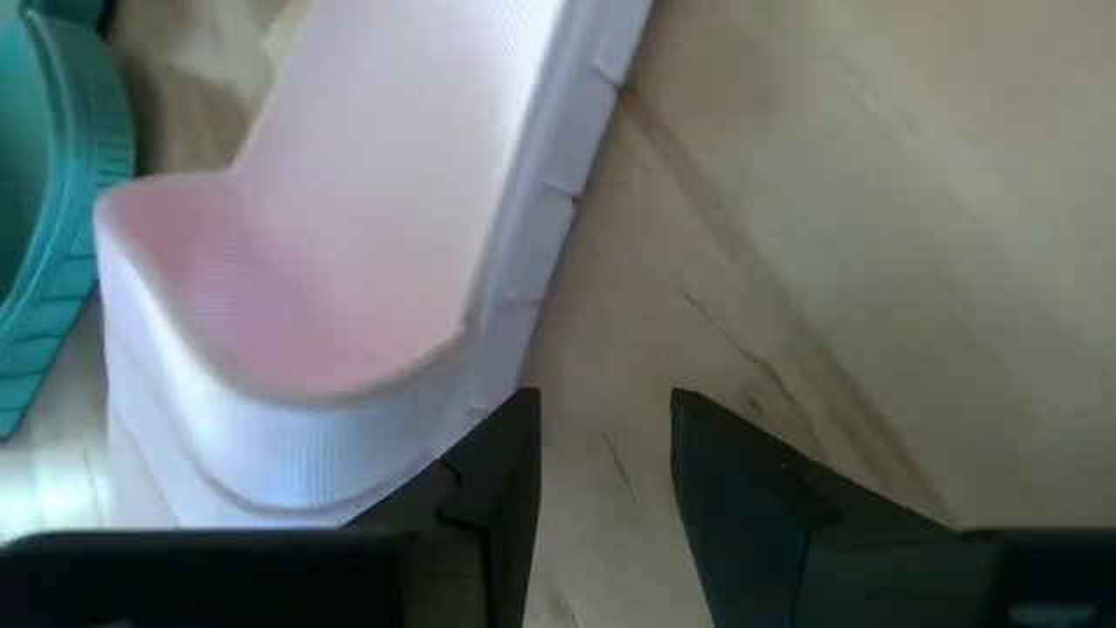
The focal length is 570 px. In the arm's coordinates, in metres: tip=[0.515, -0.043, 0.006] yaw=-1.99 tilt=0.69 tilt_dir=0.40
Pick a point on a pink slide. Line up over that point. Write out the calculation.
Pink slide: pixel (326, 273)
Spot straight below the gripper: (645, 413)
Offset right in the image ≈ -0.083 m
Offset up in the image ≈ 0.035 m
Image right, in the arm's axes = (cos(yaw), sin(yaw)) = (cos(-1.99), sin(-1.99)) = (-0.407, -0.913)
Image up, in the arm's axes = (-sin(yaw), cos(yaw)) = (0.913, -0.407)
Move = offset right × image right + offset up × image up = -0.083 × (-0.407, -0.913) + 0.035 × (0.913, -0.407) = (0.066, 0.062) m
Goal = tip + move = (0.515, -0.043) + (0.066, 0.062) = (0.581, 0.019) m
Distance to move = √(0.066² + 0.062²) = 0.091 m
Lined up before the move (within 0.02 m)? 0.091 ≥ 0.02, so no
